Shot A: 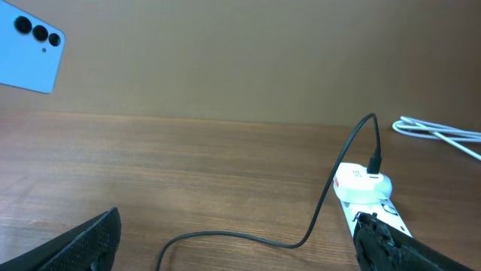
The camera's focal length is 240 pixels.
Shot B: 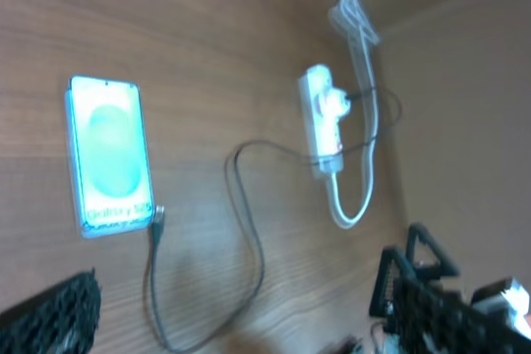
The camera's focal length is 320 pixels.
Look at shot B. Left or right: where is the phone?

Left.

